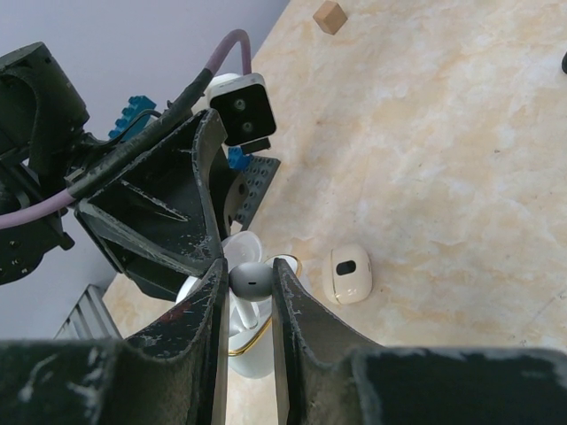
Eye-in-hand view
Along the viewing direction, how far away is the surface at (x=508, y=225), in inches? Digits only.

12

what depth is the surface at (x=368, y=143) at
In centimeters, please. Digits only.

42

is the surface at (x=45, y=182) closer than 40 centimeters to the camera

yes

